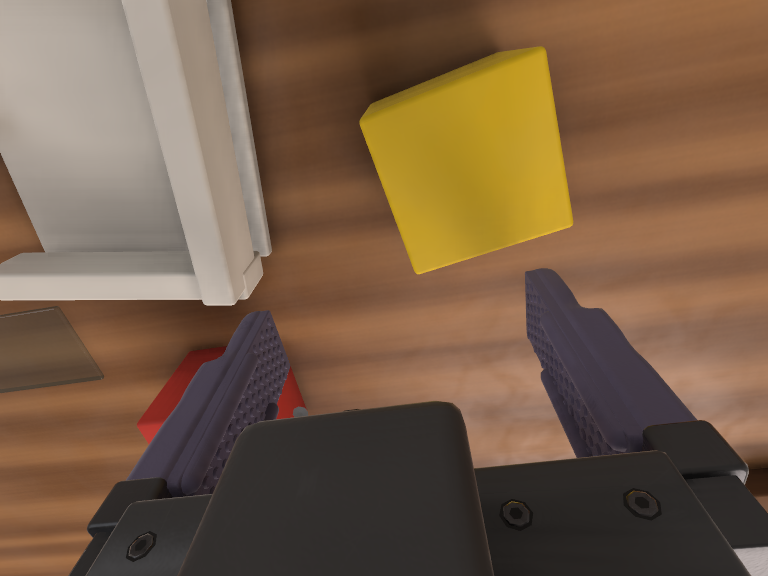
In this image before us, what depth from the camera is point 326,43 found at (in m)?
0.187

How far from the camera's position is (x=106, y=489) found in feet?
1.143

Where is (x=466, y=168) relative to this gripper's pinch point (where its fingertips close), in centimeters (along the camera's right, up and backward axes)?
(2.4, 5.6, 0.9)

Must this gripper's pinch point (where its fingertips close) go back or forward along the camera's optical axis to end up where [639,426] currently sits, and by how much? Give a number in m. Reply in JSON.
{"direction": "back", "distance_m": 0.076}

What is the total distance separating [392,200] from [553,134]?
6.1 cm

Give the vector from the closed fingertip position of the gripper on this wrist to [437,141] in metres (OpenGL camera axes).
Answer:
(0.013, 0.065, 0.013)

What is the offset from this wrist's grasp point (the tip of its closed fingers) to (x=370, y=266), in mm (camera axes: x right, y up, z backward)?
(-14, 26, -83)

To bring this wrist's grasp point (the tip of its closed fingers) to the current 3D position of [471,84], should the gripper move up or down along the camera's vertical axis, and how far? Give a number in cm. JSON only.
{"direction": "up", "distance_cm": 8.1}

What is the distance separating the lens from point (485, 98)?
5.42 inches

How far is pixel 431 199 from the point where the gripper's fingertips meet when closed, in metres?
0.048

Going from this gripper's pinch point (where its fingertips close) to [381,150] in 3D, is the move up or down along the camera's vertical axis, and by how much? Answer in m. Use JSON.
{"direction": "up", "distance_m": 0.062}

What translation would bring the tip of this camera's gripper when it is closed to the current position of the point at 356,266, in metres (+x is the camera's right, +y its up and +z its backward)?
(-0.022, 0.026, -0.083)

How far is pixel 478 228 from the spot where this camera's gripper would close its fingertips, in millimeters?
48

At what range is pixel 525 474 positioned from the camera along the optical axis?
2.61 inches

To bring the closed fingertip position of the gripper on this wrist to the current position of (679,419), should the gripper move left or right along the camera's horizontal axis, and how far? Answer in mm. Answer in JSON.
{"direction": "right", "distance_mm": 52}

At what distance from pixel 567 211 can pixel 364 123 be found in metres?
0.083

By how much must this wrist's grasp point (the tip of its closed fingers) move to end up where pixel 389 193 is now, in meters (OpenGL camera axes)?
(-0.004, 0.049, 0.004)

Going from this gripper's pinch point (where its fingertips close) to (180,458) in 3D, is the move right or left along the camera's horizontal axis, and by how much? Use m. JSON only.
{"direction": "left", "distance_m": 0.054}

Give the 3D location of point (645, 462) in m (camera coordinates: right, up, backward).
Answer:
(0.041, -0.027, -0.064)

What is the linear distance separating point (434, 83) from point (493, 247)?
0.222ft
